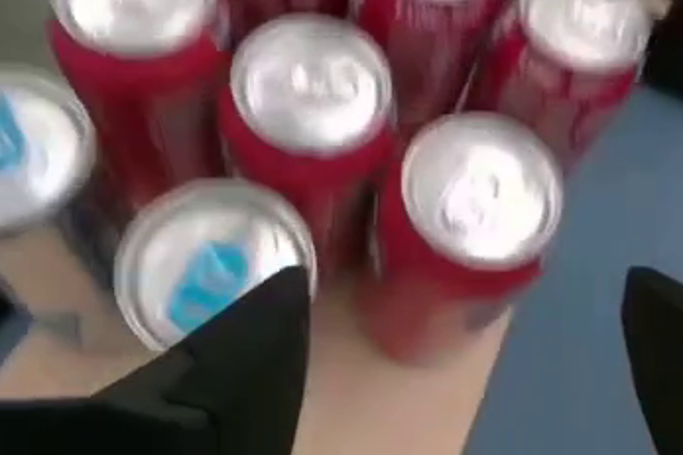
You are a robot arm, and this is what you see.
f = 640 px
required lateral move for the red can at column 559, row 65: right
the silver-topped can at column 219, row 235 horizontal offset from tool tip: 2.5 inches to the left
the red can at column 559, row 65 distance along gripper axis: 6.0 inches
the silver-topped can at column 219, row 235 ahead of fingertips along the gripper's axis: 2.5 inches
